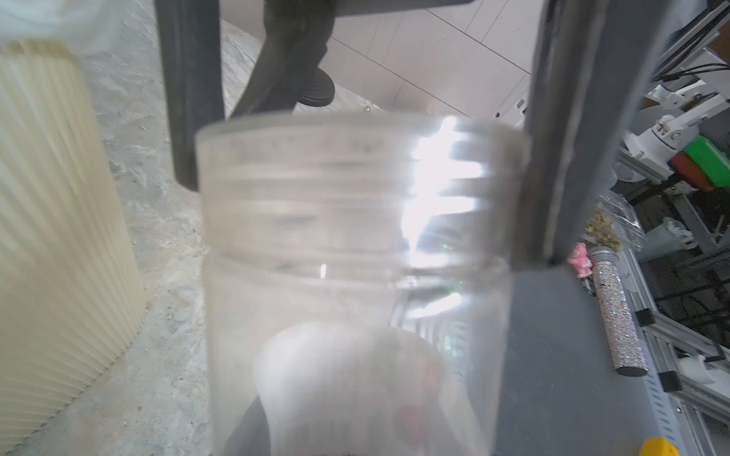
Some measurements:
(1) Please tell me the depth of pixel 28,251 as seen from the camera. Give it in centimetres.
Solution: 12.5
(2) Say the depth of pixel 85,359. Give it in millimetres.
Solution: 202
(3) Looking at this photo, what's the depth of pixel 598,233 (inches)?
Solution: 24.4
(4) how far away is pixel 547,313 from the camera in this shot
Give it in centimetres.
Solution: 49.1
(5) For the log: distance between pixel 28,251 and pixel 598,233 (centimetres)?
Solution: 80.7
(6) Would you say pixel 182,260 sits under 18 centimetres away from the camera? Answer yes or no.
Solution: no
